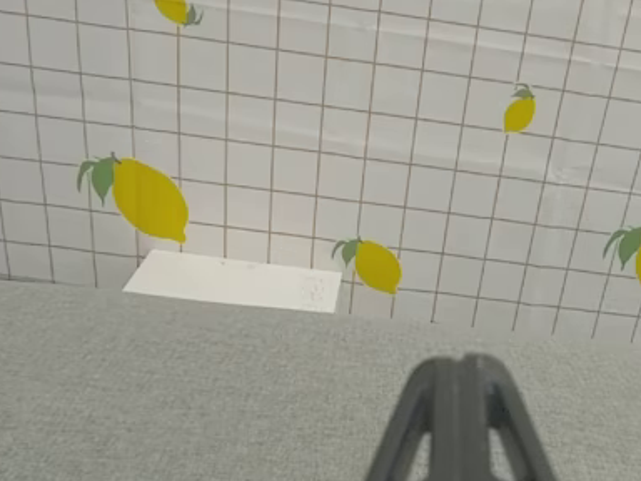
<question>Say the depth of pixel x=122, y=214.
1: 474 millimetres
2: 332 millimetres
3: 964 millimetres
4: 676 millimetres</question>
<answer>3</answer>
<question>depth from camera for pixel x=14, y=428
1: 318 millimetres
2: 511 millimetres</question>
<answer>1</answer>
<question>Estimate how far from the lens pixel x=314, y=149 is.
1: 1867 millimetres
2: 1301 millimetres
3: 907 millimetres</question>
<answer>3</answer>
<question>Which one is less deep in the scene, pixel x=376, y=131 or pixel x=182, y=351?
1: pixel x=182, y=351
2: pixel x=376, y=131</question>
<answer>1</answer>
<question>Can you measure pixel x=348, y=321 to pixel x=469, y=62?
1: 959 millimetres
2: 490 millimetres</question>
<answer>2</answer>
<question>Say which is nearer to the lens: pixel x=469, y=62 or pixel x=348, y=321.
1: pixel x=348, y=321
2: pixel x=469, y=62</question>
<answer>1</answer>
<question>In three-dimensional space, how far apart are pixel x=122, y=214 and pixel x=182, y=351?
1: 356 millimetres
2: 1778 millimetres
3: 1040 millimetres
4: 608 millimetres</question>
<answer>4</answer>
